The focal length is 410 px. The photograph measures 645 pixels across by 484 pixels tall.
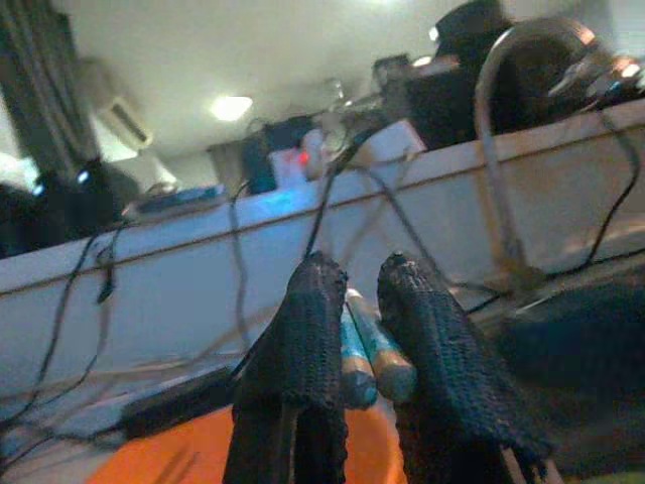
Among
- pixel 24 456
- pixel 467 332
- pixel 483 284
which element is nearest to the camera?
pixel 467 332

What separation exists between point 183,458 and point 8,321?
34.4cm

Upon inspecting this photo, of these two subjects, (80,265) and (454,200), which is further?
(454,200)

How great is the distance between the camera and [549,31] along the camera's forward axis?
40.9cm

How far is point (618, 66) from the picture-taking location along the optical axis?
36.6cm

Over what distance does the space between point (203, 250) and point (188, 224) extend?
0.037m

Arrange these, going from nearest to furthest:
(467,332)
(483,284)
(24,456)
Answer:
(467,332) → (24,456) → (483,284)

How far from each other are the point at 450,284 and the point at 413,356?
1.756 feet

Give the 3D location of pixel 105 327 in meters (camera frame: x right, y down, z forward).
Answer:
(-0.271, 0.102, 0.491)

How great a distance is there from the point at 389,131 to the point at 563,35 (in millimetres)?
210

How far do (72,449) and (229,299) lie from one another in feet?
0.773

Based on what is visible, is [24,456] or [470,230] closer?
[24,456]

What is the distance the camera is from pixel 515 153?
0.581 metres

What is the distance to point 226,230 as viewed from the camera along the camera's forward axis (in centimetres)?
51.2

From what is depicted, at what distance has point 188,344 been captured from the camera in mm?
510

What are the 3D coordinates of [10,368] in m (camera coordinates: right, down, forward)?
(-0.372, 0.146, 0.471)

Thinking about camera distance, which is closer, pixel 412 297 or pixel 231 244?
pixel 412 297

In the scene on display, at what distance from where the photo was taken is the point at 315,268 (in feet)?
0.296

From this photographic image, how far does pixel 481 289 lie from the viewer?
0.572 m

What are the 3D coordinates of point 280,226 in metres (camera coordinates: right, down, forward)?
(-0.061, -0.022, 0.528)

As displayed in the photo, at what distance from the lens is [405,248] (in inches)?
22.30

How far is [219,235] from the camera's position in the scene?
0.514m
